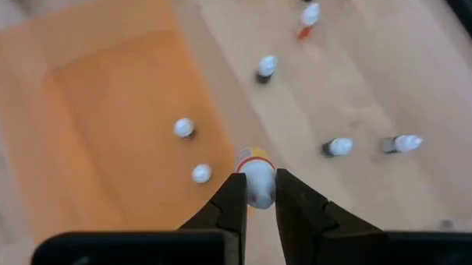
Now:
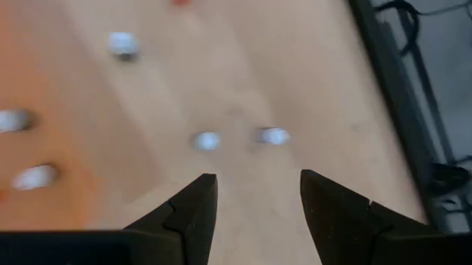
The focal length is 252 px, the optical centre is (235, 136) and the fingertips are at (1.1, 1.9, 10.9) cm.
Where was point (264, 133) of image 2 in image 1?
[388, 143]
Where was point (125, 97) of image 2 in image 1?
[262, 112]
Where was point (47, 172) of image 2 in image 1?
[208, 170]
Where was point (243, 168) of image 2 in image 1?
[370, 179]
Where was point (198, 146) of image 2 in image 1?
[325, 155]
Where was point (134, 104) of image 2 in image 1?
[269, 117]
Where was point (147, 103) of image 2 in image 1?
[279, 117]
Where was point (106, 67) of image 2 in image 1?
[246, 88]
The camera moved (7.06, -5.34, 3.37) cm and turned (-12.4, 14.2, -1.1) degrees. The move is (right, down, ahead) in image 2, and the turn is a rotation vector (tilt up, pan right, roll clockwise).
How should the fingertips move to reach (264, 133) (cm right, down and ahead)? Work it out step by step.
Match in image 1: (388, 143)
Lens distortion: small
Corrected for the turn = (388, 143) rotated by (12.4, -14.2, 1.1) degrees = (314, 92)
Parallax in x = 314 − 264 = 50 px
Pixels from centre = 314 − 235 = 79 px
Depth = (focal length × move right − pixels from centre × move ahead) ÷ parallax = (252 × 7.06 − 79 × 3.37) ÷ 50 = (1779.12 − 266.23) ÷ 50 = 1512.89 ÷ 50 = 30.3 cm
Right of the camera = (x − centre x) × depth ÷ focal length = (264 − 235) × 30.3 ÷ 252 = 3.5 cm
Down from the camera = (y − centre y) × depth ÷ focal length = (133 − 136) × 30.3 ÷ 252 = -0.4 cm
Offset = (right, down, depth) − fingertips = (3.5, -0.4, 30.3) − (1.1, 1.9, 10.9) = (2.4, -2.3, 19.4) cm
Would closing now pinch that exact spot? no
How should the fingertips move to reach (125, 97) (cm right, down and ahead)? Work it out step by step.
Match in image 1: (262, 112)
Lens distortion: small
Corrected for the turn = (262, 112) rotated by (12.4, -14.2, 1.1) degrees = (200, 54)
Parallax in x = 200 − 125 = 75 px
Pixels from centre = 200 − 235 = -35 px
Depth = (focal length × move right − pixels from centre × move ahead) ÷ parallax = (252 × 7.06 − (-35) × 3.37) ÷ 75 = (1779.12 − (-117.95)) ÷ 75 = 1897.07 ÷ 75 = 25.3 cm
Right of the camera = (x − centre x) × depth ÷ focal length = (125 − 235) × 25.3 ÷ 252 = -11.0 cm
Down from the camera = (y − centre y) × depth ÷ focal length = (97 − 136) × 25.3 ÷ 252 = -3.9 cm
Offset = (right, down, depth) − fingertips = (-11.0, -3.9, 25.3) − (1.1, 1.9, 10.9) = (-12.1, -5.8, 14.4) cm
Would closing now pinch that exact spot? no
